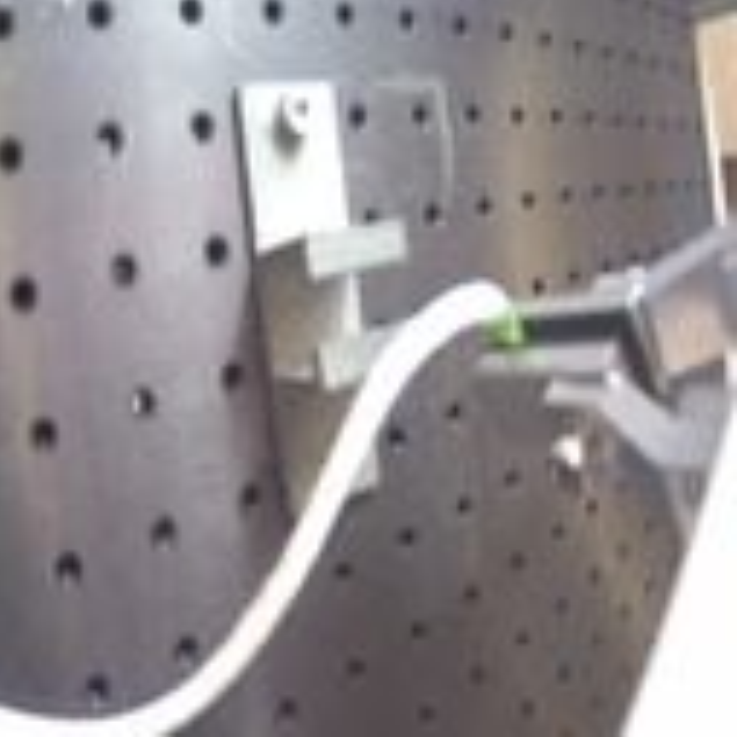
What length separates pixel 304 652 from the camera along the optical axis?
0.540ft

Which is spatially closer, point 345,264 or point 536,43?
point 345,264

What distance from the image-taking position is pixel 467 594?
20.8cm

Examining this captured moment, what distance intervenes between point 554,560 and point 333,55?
163 millimetres

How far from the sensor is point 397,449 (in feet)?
0.601

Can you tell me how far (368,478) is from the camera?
17.2 centimetres

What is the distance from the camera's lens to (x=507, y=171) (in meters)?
0.211

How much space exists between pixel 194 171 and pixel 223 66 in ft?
0.075

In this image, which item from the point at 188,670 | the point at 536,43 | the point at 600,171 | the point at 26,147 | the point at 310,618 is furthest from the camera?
the point at 600,171

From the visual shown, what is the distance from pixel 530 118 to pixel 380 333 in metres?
0.115

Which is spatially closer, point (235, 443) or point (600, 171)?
point (235, 443)

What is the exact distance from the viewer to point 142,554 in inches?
5.42

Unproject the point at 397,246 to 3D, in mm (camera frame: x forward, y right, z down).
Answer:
(146, 7, -22)

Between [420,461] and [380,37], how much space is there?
0.099 metres

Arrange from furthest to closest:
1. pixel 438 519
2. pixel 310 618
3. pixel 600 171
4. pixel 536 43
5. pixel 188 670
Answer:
pixel 600 171, pixel 536 43, pixel 438 519, pixel 310 618, pixel 188 670

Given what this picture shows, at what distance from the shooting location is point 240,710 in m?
0.153

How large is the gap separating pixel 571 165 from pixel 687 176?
0.391 ft

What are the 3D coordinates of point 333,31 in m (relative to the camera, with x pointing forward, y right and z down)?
(0.167, -0.010, -0.074)

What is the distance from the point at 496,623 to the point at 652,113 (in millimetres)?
207

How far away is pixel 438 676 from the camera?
195 millimetres

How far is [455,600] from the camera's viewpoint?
0.651 feet

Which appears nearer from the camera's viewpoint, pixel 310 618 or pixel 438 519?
pixel 310 618

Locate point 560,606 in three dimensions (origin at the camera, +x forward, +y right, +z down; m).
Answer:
(0.239, 0.080, 0.075)
